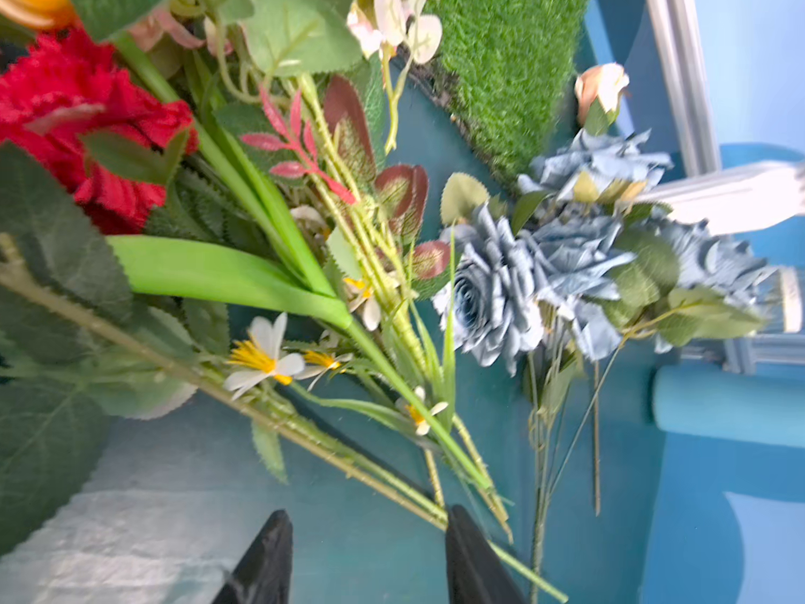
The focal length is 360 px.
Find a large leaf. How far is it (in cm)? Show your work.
Location: (302, 39)
Opposite edges: (246, 33), (345, 22)
Size in pixels = √((345 - 246)² + (33 - 22)²) = 100 px
Real size ≈ 2.8 cm
Distance from the camera = focal length × real size / size in pixels = 360 × 2.8 / 100 = 10.1 cm
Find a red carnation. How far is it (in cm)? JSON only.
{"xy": [62, 93], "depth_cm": 8.8}
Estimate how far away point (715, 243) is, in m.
0.210
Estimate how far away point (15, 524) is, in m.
0.079
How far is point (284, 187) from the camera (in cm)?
12.7
